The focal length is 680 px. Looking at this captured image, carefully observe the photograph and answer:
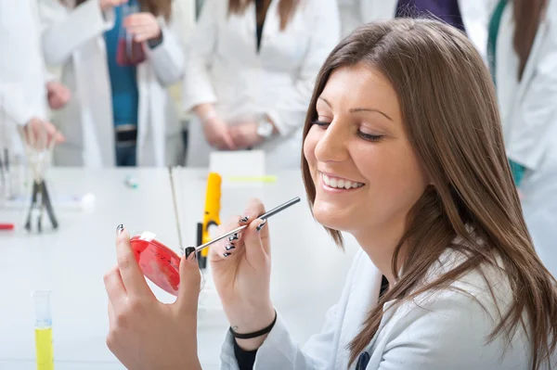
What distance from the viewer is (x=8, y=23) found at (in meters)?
2.72

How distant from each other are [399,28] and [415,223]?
0.28 m

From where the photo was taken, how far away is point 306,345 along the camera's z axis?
46.9 inches

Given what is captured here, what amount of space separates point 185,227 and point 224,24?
1298 mm

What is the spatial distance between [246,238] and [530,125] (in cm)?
186

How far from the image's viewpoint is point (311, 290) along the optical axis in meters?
1.46

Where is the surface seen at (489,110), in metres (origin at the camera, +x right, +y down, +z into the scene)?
(0.28, -0.10, 0.91)

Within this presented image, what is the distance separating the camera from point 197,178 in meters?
2.37

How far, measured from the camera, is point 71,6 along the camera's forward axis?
10.3 ft

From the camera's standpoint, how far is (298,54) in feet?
9.22

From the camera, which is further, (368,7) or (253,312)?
(368,7)

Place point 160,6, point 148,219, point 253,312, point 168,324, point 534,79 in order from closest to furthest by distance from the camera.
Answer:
point 168,324, point 253,312, point 148,219, point 534,79, point 160,6

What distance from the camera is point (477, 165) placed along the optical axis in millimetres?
892

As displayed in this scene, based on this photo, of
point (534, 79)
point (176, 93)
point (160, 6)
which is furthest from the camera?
point (176, 93)

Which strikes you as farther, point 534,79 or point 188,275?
point 534,79

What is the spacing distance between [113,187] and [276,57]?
3.09 ft

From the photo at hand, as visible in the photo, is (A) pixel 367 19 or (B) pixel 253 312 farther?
(A) pixel 367 19

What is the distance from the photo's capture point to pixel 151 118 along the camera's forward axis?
3.19 metres

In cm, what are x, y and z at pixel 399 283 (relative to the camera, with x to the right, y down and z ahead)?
(16, 13, 92)

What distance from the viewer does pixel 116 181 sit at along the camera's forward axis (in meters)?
2.38

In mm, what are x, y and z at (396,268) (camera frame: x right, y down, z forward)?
(171, 121, 990)

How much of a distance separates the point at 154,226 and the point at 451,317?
117 centimetres

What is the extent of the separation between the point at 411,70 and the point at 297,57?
196 centimetres
